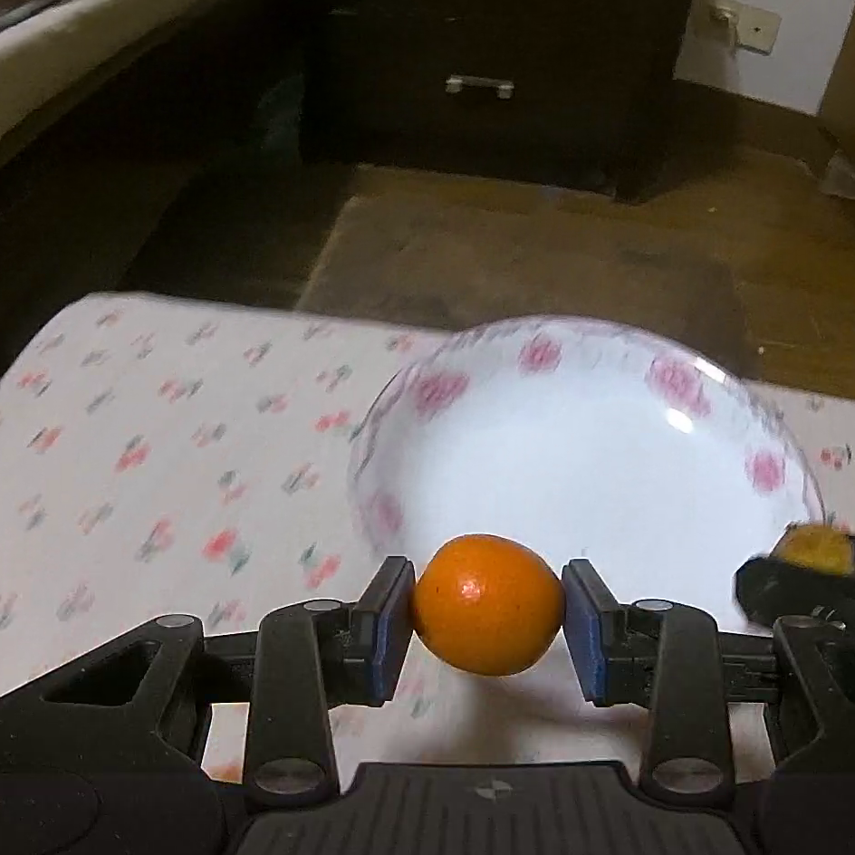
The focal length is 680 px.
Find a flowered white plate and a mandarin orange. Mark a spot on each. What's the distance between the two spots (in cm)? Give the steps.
Flowered white plate: at (597, 441), depth ≈ 29.7 cm
Mandarin orange: at (486, 596), depth ≈ 13.5 cm
Difference across the image ≈ 5.5 cm
Depth difference = 29.7 − 13.5 = 16.2 cm
Straight-line distance = √(difference across the image² + depth difference²) = √(5.5² + 16.2²) = 17.1 cm
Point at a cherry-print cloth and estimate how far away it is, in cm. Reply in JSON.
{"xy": [159, 453], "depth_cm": 26.7}
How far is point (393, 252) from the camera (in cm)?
41.2
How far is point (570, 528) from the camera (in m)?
0.265
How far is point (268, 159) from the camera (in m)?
0.873
